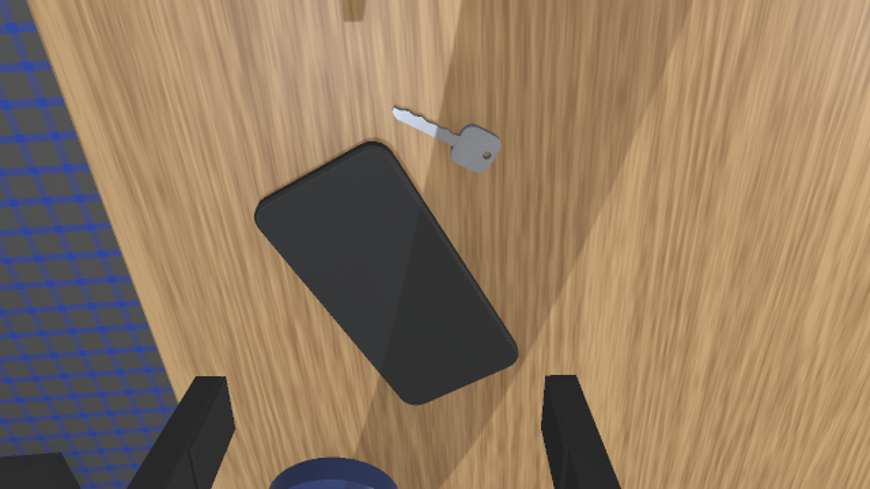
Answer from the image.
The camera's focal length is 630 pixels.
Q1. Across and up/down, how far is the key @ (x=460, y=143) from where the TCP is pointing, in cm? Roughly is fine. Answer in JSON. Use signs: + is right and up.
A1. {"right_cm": 2, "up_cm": 0}

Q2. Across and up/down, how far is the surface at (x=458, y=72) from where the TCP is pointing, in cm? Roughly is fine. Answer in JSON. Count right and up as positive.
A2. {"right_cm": 2, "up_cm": 3}

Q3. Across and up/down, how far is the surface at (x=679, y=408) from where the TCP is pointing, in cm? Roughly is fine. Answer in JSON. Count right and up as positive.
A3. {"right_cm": 16, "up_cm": -18}

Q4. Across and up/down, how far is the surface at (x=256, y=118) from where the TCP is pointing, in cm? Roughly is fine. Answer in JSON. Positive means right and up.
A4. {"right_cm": -7, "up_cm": 1}

